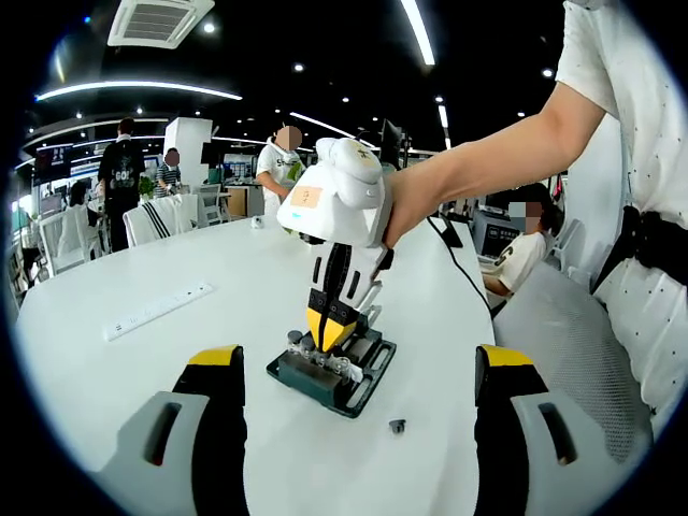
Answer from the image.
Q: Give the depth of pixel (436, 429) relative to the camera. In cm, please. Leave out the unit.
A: 18.5
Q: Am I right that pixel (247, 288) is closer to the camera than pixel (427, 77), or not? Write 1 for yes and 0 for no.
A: 1
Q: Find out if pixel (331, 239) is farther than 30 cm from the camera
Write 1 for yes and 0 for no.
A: 0
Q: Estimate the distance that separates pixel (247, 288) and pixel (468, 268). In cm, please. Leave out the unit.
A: 66.1
